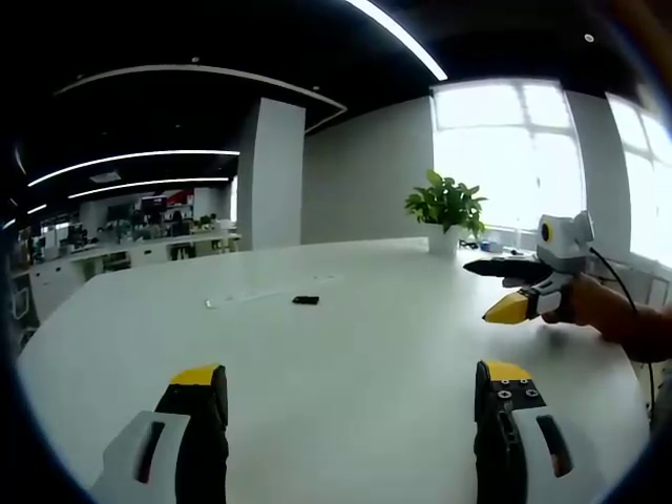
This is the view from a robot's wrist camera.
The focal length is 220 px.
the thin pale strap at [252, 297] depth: 14.2 in.
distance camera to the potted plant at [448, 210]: 31.5 in.
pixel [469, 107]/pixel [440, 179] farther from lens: Pixel [469, 107].
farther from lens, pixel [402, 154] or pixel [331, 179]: Pixel [331, 179].
